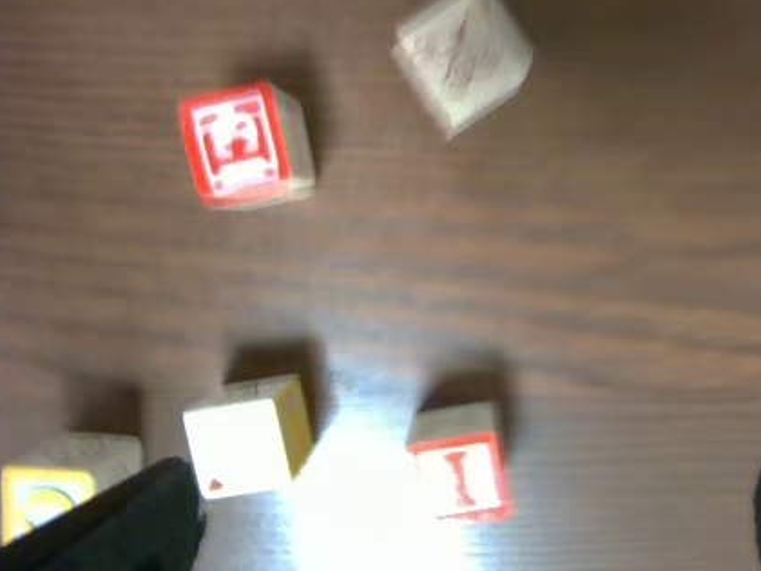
To reach the plain pale block at pixel [82, 461] starting at the cube at pixel [457, 450], which would be the wrong way to move in the image, left or right?
=> right
Reading across the image the way English is read, which one comes later, the plain pale block at pixel [82, 461] or the cube at pixel [457, 450]?
=> the cube
